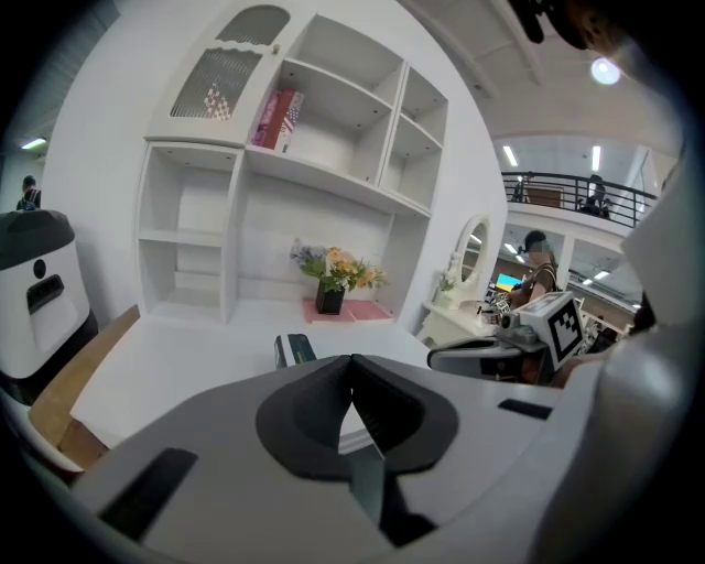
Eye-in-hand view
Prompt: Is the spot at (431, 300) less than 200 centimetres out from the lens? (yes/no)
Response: yes

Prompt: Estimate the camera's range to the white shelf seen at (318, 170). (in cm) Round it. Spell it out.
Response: forty-two centimetres

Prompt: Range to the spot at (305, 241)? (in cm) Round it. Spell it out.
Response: seventy-one centimetres

